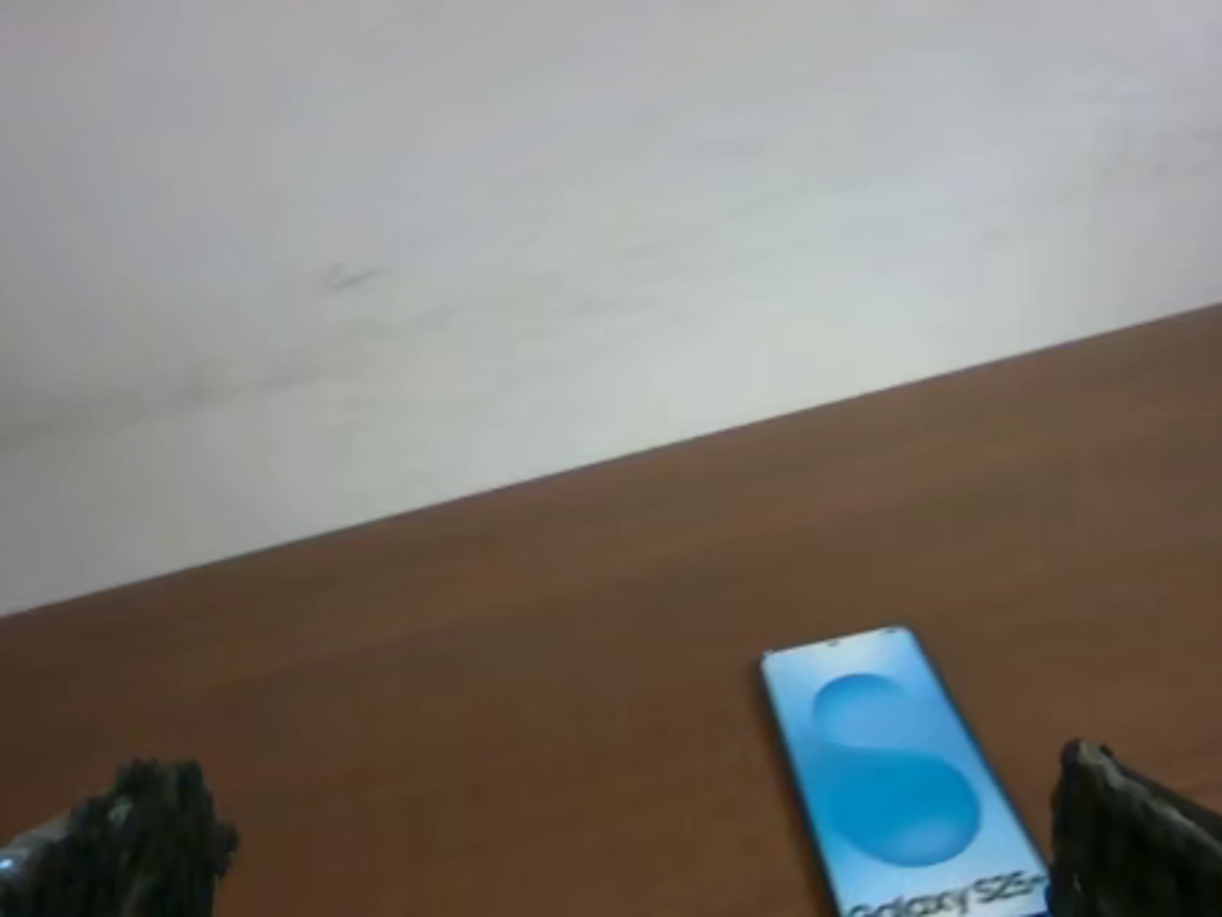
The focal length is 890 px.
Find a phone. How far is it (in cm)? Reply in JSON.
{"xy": [939, 882], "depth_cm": 31.0}
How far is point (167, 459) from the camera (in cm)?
59.4
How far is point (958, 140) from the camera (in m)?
0.606
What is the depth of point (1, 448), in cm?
56.8
